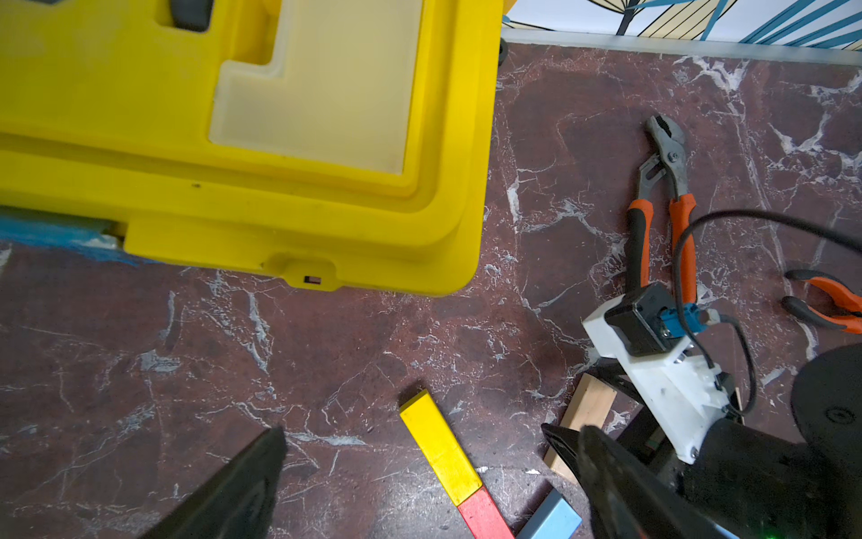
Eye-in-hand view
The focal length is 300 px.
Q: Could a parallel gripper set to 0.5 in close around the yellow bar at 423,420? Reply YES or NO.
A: NO
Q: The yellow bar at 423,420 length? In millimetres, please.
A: 94 mm
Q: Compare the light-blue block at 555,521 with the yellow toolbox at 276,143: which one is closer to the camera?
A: the yellow toolbox
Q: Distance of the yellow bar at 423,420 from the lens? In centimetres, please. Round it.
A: 26 cm
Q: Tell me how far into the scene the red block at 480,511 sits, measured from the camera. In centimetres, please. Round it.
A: 26 cm
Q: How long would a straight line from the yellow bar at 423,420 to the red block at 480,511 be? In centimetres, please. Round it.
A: 9 cm
